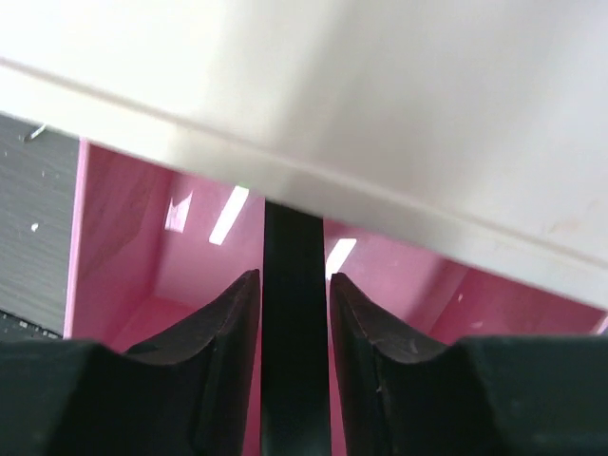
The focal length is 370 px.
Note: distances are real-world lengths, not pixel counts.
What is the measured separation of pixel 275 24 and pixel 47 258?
1.296 ft

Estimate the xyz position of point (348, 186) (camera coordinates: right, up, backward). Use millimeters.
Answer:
(11, 10, -86)

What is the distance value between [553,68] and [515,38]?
1.0 cm

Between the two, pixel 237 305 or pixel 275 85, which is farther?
pixel 237 305

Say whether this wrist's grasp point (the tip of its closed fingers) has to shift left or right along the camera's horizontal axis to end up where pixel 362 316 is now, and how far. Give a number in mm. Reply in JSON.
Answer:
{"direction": "right", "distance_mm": 18}

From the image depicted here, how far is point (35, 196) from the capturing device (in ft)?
1.137

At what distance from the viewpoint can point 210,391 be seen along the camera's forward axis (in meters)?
0.066

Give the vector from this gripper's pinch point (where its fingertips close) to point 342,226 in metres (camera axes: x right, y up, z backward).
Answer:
(0.022, 0.020, -0.021)

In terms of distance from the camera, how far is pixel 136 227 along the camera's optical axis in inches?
5.55

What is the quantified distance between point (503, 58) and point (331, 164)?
0.041m

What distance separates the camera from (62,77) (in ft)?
0.259

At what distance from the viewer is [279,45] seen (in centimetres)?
7.5

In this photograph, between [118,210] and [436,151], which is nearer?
[436,151]

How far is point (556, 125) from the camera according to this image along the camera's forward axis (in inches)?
3.13

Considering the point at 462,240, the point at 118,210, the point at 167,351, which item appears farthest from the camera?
the point at 118,210

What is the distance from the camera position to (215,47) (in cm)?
7.6

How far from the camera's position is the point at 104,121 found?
0.269 ft

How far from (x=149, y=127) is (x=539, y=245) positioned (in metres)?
0.096

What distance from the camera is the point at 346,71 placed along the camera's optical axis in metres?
0.077

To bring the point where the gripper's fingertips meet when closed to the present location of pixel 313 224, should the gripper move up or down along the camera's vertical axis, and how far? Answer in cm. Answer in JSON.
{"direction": "up", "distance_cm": 2.0}

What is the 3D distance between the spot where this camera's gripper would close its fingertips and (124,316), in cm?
7.9

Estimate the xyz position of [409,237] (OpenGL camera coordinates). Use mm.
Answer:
(27, -1, -90)

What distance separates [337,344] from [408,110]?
0.064m

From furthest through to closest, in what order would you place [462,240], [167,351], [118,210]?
[118,210]
[462,240]
[167,351]

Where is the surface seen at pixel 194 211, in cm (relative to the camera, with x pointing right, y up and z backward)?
(-4.8, 1.0, -17.1)

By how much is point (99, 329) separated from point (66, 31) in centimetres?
10.4
